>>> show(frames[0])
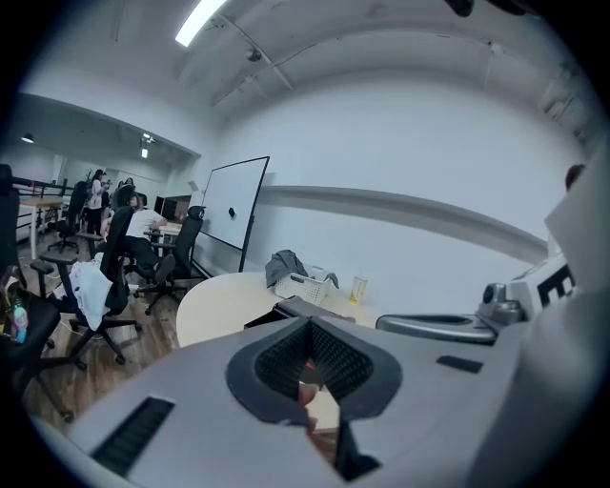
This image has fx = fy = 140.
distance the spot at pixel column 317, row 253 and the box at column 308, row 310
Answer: Measured in 3D, the distance from the spot at pixel column 317, row 253 to the box at column 308, row 310 is 28.5 inches.
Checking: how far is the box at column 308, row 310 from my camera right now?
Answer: Looking through the camera, the box at column 308, row 310 is about 17.5 inches away.
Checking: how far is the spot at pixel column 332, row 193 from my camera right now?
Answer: The estimated depth of the spot at pixel column 332, row 193 from the camera is 44.0 inches.
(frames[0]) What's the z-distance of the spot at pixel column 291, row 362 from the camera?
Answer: From where the picture was taken, the spot at pixel column 291, row 362 is about 3.2 inches away.
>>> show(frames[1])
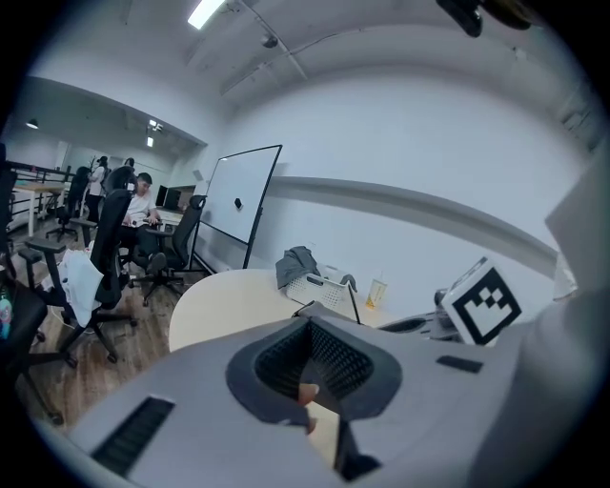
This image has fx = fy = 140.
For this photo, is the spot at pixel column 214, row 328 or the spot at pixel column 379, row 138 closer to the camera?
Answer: Between the spot at pixel column 214, row 328 and the spot at pixel column 379, row 138, the one closer to the camera is the spot at pixel column 214, row 328.
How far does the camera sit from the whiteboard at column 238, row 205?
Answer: The distance from the camera to the whiteboard at column 238, row 205 comes out to 46.8 inches.
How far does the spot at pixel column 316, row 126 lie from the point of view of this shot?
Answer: The distance from the camera to the spot at pixel column 316, row 126 comes out to 42.6 inches.
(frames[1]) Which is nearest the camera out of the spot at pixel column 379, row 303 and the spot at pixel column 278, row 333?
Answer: Between the spot at pixel column 379, row 303 and the spot at pixel column 278, row 333, the one closer to the camera is the spot at pixel column 278, row 333.
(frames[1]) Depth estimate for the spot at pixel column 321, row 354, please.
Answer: The spot at pixel column 321, row 354 has a depth from the camera of 3.4 inches.
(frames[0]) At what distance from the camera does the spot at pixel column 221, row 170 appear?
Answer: Relative to the camera, the spot at pixel column 221, row 170 sits at a depth of 62.2 inches.
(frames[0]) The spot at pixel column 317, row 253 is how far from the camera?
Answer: The distance between the lens and the spot at pixel column 317, row 253 is 45.3 inches.
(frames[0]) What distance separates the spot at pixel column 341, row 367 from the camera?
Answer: Judging by eye, the spot at pixel column 341, row 367 is 2.7 inches from the camera.
